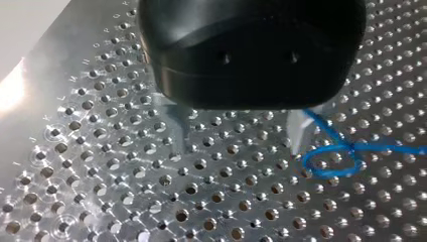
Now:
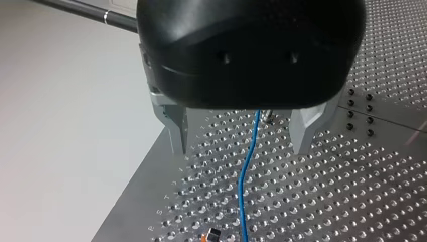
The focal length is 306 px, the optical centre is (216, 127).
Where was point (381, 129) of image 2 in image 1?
out of view
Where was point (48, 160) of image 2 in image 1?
out of view
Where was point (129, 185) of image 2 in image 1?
out of view
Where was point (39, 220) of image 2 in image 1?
out of view
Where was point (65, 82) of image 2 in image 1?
out of view
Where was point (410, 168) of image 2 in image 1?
out of view
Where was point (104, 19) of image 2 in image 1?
out of view
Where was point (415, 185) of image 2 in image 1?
out of view
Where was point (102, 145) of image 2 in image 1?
out of view
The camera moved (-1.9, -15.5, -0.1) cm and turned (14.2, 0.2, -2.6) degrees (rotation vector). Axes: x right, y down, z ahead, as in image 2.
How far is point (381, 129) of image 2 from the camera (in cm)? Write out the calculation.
Match in image 1: out of view, so can't triangulate
Estimated depth ≈ 48.0 cm
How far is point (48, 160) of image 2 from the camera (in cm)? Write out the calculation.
Match in image 1: out of view, so can't triangulate
Estimated depth ≈ 37.2 cm
